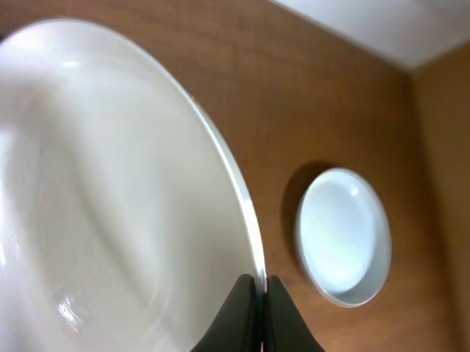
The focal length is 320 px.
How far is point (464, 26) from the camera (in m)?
0.60
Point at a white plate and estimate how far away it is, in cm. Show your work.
Position in the image: (343, 231)
Edge pixels: (323, 172), (363, 302)
Apparent span = √((363 − 323)² + (302 − 172)²) = 136 px
Real span ≈ 18.5 cm
Distance = focal length × real span / apparent span = 320 × 18.5 / 136 = 43.5 cm
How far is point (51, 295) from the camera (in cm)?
15.0
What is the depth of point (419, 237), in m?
0.59
